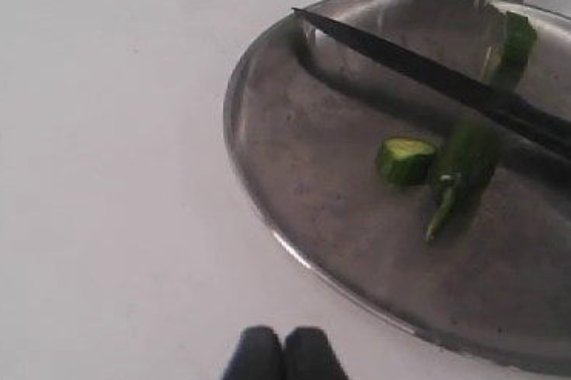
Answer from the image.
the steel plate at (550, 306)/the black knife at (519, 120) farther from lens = the black knife
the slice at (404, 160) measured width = 25 mm
